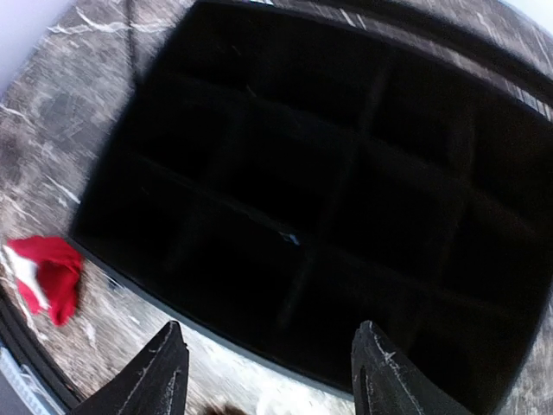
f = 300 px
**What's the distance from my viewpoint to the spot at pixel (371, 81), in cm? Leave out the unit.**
21.8

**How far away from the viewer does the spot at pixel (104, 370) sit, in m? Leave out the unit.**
0.251

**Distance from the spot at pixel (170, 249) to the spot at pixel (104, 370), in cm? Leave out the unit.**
16.7

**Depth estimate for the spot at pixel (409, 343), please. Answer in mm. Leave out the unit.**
162

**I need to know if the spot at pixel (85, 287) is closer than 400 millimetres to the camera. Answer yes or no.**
Yes

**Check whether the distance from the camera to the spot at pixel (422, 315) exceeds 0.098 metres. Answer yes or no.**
Yes

